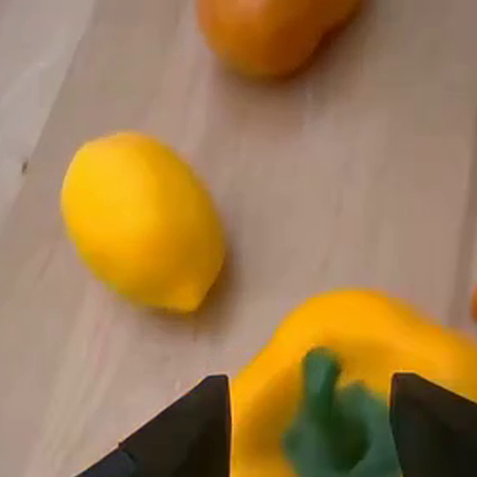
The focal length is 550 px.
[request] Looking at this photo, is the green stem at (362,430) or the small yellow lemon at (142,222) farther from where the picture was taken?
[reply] the small yellow lemon
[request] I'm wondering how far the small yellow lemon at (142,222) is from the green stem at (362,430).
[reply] ~9.5 centimeters
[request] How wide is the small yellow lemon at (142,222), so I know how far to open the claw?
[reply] ~6.3 centimeters
